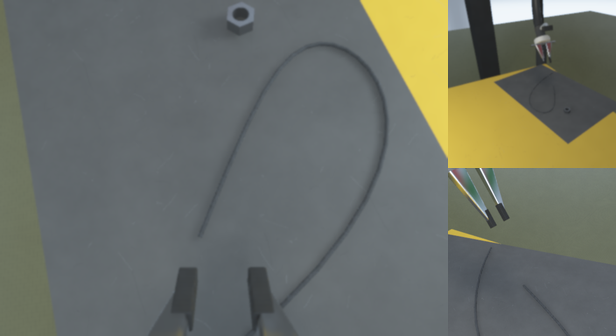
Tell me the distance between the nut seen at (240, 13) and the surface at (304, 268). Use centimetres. 24.9
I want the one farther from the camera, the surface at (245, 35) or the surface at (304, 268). surface at (245, 35)
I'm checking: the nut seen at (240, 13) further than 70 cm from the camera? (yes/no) No
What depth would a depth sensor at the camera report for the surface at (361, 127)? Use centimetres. 30.7
